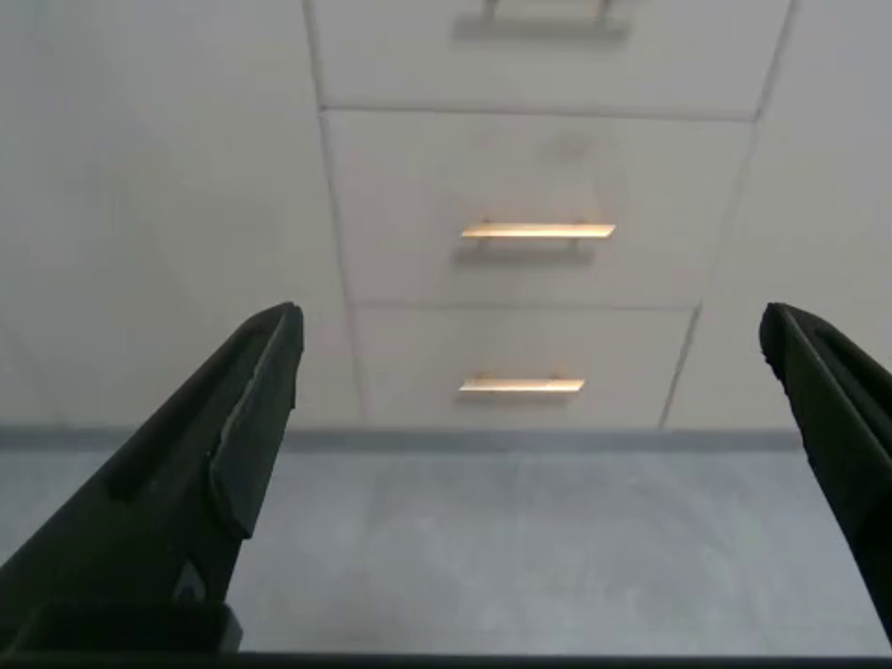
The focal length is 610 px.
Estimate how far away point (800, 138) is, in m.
0.61
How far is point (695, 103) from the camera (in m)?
0.58
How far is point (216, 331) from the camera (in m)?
0.74
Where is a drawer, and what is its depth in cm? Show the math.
Position in the image: (673, 58)
Endpoints: (322, 59), (770, 59)
Size in the image = 770 − 322 = 448 px
Physical size ≈ 40.3 cm
Distance = focal length × physical size / size in the image = 610 × 40.3 / 448 = 54.9 cm
